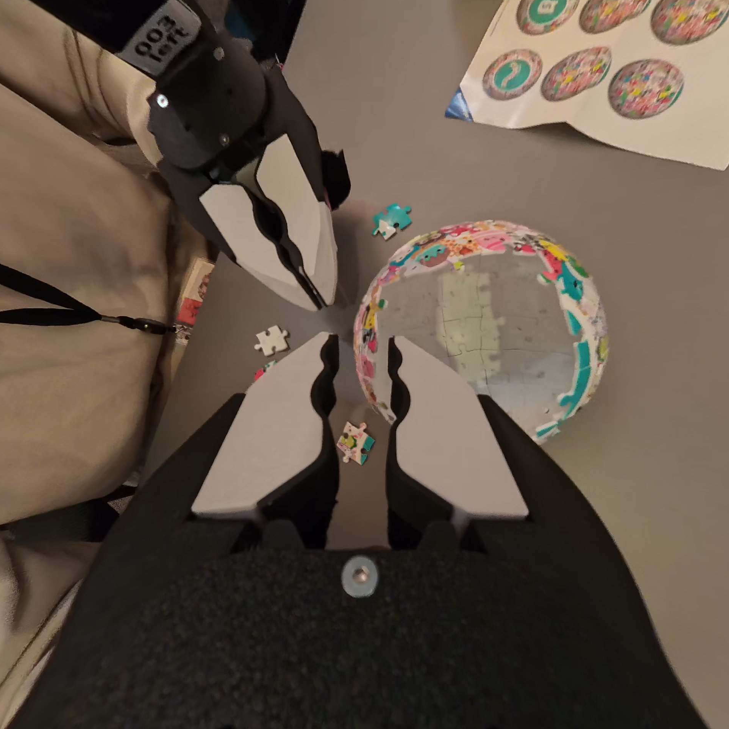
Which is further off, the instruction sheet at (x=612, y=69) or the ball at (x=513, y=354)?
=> instruction sheet
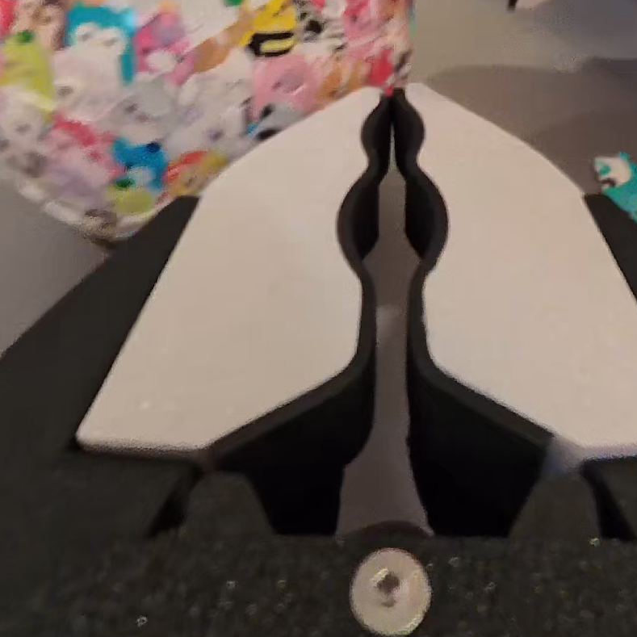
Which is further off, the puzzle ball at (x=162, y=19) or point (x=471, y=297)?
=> puzzle ball at (x=162, y=19)
